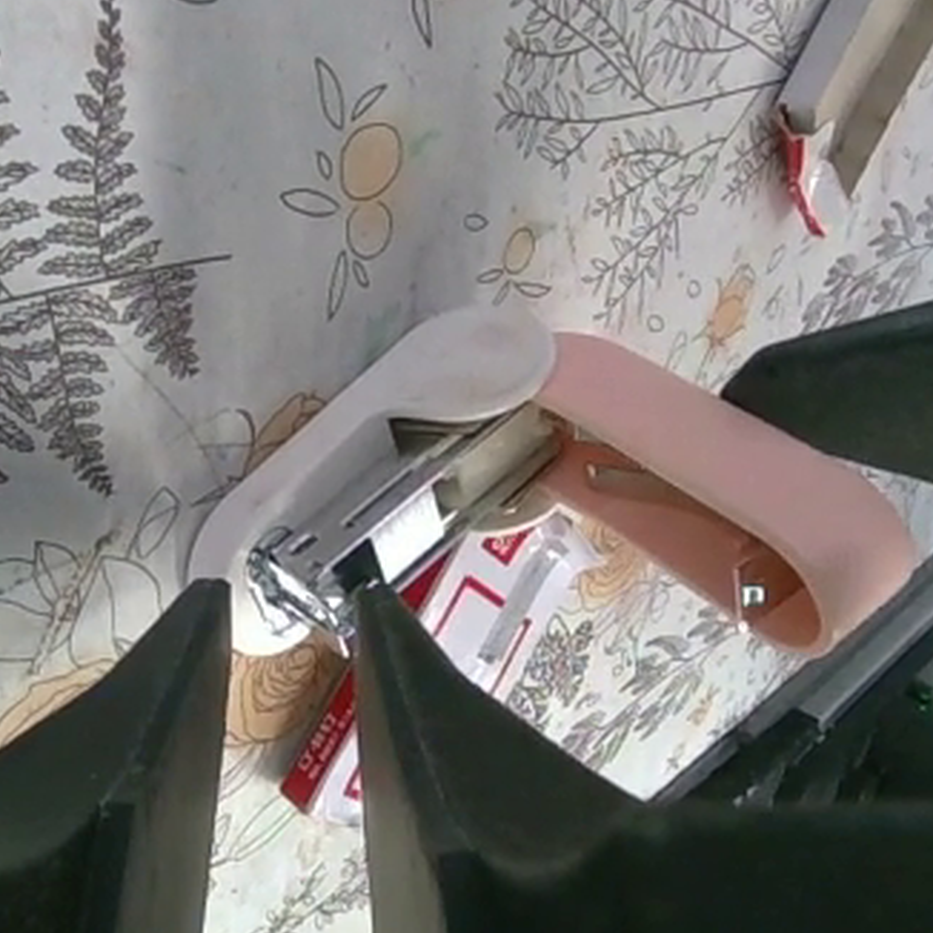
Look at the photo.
* **lens-to-stapler @ (679, 476) distance:** 14.3 cm
* **the stapler @ (679, 476) left/right of gripper:** Right
